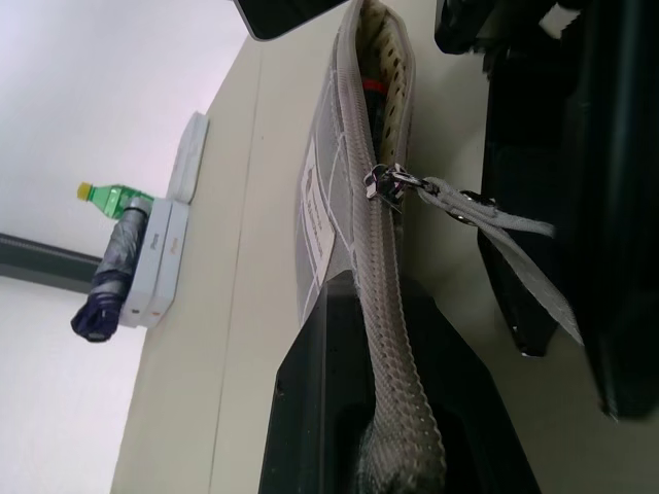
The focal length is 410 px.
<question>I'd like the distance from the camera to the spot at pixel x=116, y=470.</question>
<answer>53.1 cm.</answer>
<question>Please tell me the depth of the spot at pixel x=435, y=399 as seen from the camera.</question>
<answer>5.6 cm.</answer>
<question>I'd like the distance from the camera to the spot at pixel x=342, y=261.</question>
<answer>8.4 cm.</answer>
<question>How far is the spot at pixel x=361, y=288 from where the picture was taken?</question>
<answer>6.7 cm.</answer>
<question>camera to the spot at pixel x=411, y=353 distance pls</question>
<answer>6.0 cm.</answer>
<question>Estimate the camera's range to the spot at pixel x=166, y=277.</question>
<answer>53.8 cm.</answer>
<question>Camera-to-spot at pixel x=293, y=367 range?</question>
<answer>6.3 cm.</answer>
